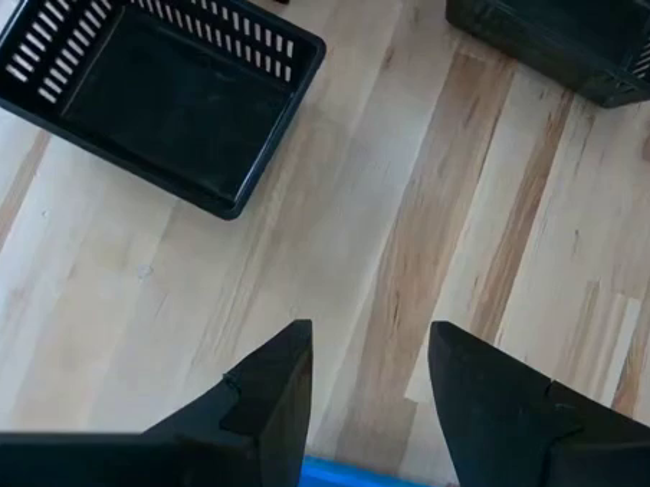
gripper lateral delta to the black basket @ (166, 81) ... Left: 0.123 meters.
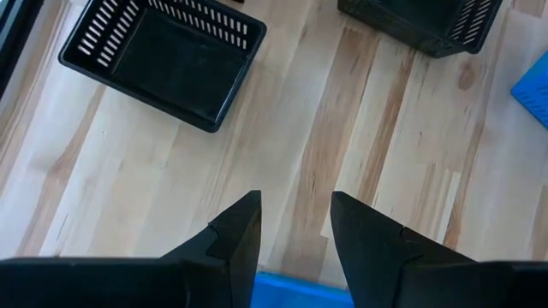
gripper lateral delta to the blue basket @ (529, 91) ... Right: 0.270 meters.
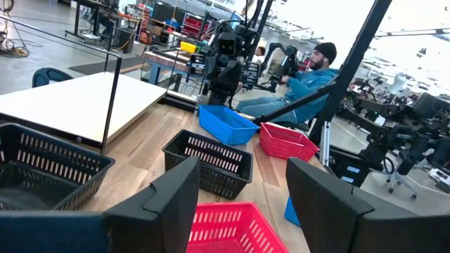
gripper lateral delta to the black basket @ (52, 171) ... Left: 0.256 meters.
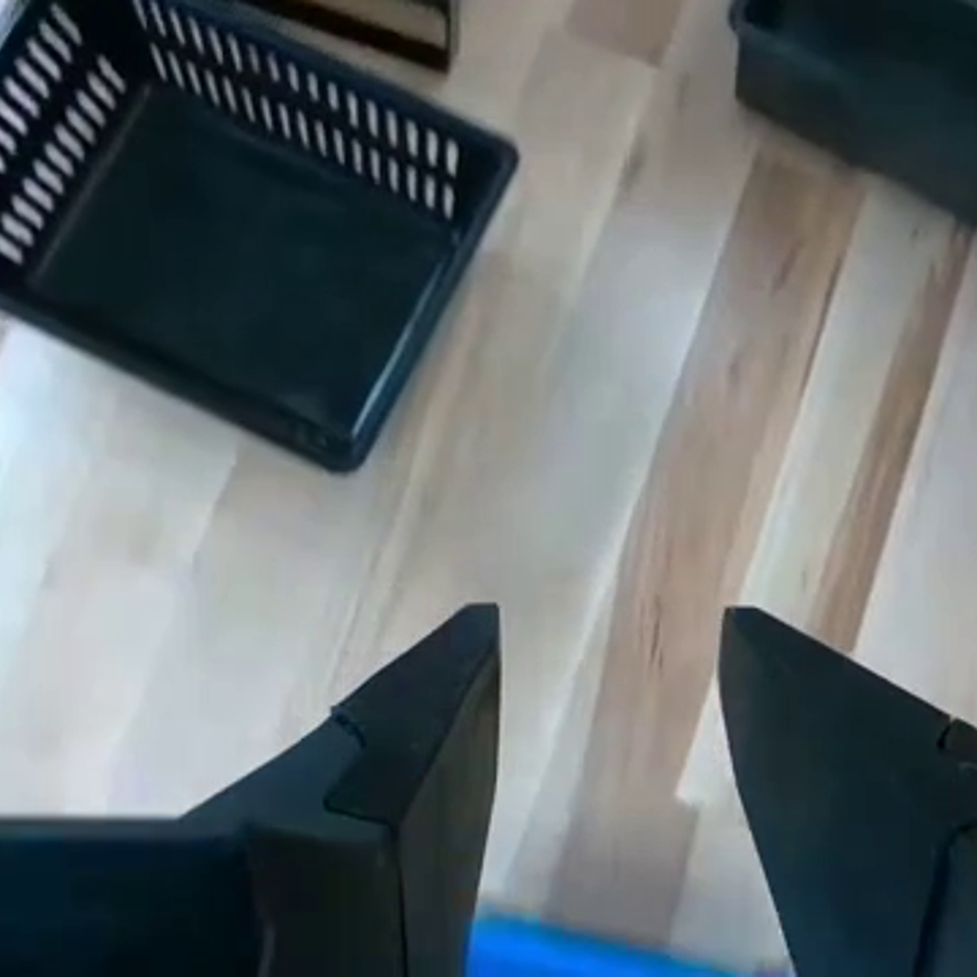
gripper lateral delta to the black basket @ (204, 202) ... Left: 0.133 meters.
